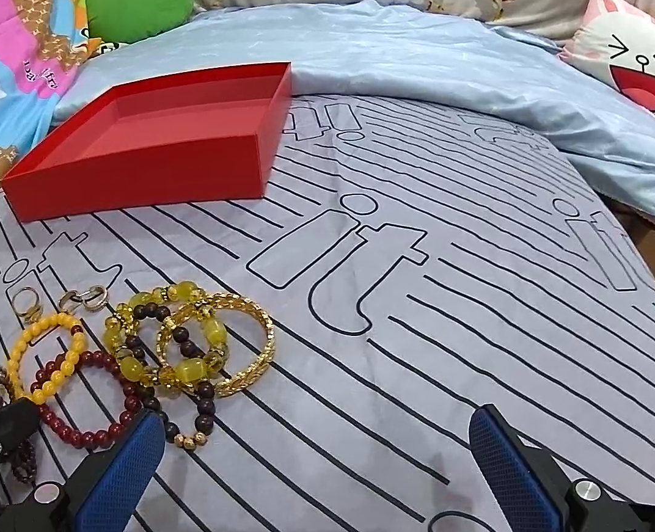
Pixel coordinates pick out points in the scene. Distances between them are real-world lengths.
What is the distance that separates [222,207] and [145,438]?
0.19m

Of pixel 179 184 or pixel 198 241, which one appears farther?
pixel 179 184

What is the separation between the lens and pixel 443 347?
173 mm

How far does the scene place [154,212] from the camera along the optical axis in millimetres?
258

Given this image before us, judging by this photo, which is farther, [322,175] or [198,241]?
[322,175]

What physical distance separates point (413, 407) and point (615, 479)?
0.11 m

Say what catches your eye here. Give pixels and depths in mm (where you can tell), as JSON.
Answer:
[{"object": "green cushion", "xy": [138, 0]}, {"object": "smiley pillow", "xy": [632, 56]}, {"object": "light blue duvet", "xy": [437, 68], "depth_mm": 472}]

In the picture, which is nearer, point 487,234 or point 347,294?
point 347,294

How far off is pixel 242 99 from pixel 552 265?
38.9cm

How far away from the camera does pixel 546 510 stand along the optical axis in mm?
58

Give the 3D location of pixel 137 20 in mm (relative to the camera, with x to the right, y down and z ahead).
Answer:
(-510, -702, 792)

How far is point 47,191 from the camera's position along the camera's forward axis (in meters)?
0.25

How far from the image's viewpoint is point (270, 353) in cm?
17.0

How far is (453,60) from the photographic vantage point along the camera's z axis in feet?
1.74

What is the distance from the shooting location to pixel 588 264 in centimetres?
21.9

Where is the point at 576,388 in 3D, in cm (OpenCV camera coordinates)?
(12.6, 5.7, 15.3)

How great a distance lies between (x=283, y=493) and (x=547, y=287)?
18.5 cm

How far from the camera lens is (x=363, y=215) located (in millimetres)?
250
